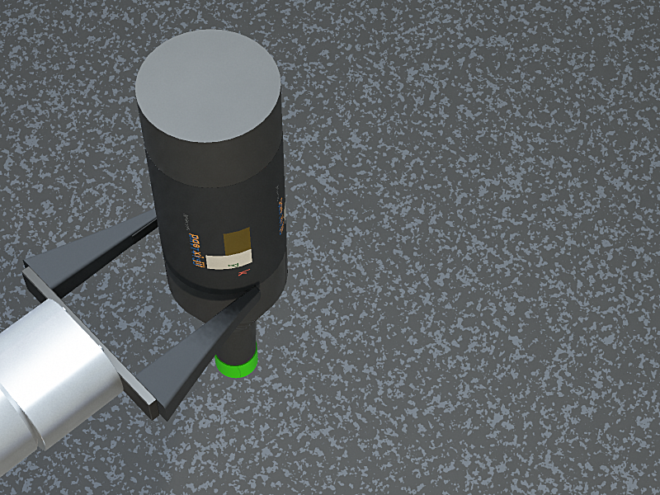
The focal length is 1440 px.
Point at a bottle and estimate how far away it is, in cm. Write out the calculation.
Pixel: (217, 176)
Opposite edges: (155, 206), (285, 200)
Apparent size = sqrt((285 - 155)**2 + (206 - 200)**2) = 130 px
Real size ~ 7.4 cm
Depth = focal length * real size / apparent size = 1440 * 7.4 / 130 = 82.0 cm
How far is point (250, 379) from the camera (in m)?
1.85
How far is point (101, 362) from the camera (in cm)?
81.2
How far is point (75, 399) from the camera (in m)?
0.81
